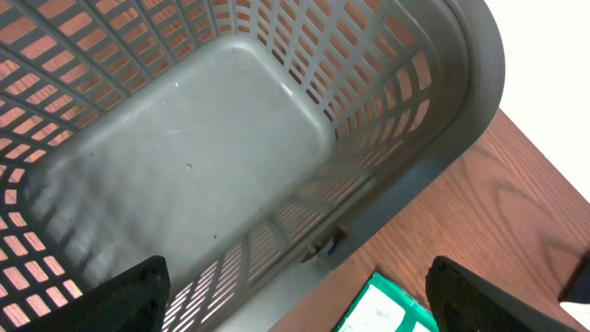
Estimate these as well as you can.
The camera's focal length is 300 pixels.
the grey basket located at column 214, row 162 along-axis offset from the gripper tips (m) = 0.29
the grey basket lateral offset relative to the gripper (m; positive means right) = -0.11
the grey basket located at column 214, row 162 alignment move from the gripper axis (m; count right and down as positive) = -0.11, 0.10
